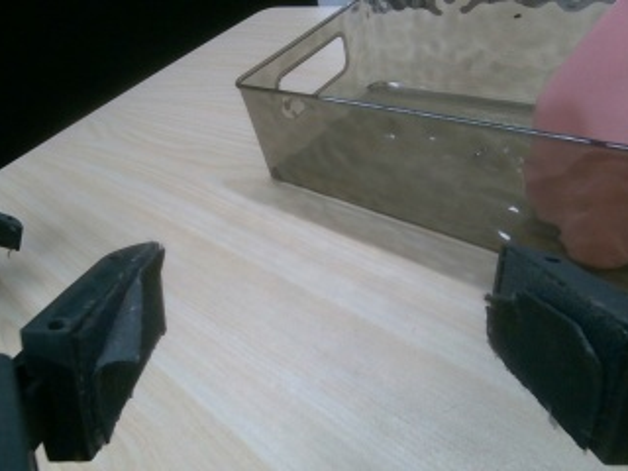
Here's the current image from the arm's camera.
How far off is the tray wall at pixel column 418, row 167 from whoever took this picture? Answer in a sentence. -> The z-distance from the camera to the tray wall at pixel column 418, row 167 is 8.6 in.
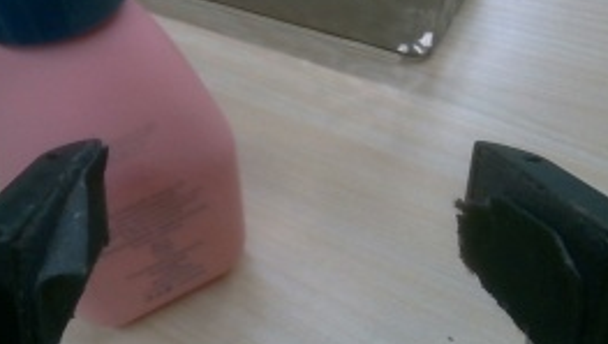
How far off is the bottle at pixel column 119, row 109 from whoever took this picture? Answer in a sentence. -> The z-distance from the camera to the bottle at pixel column 119, row 109 is 4.6 in.
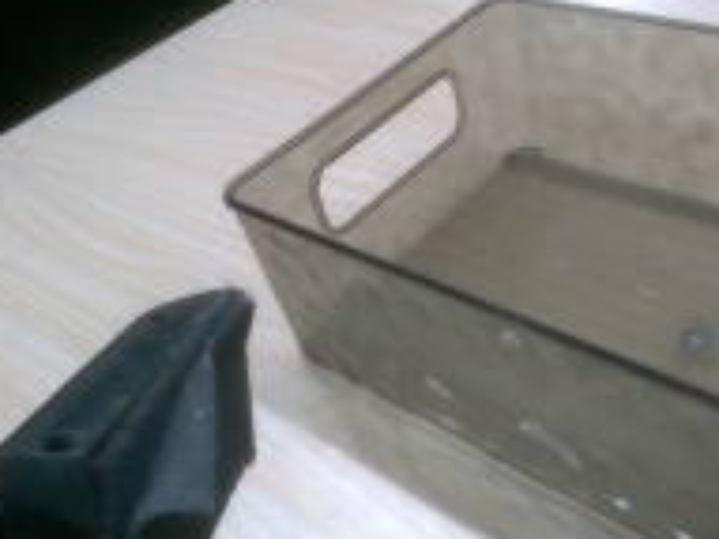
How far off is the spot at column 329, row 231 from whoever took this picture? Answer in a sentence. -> The z-distance from the camera to the spot at column 329, row 231 is 12.1 in.
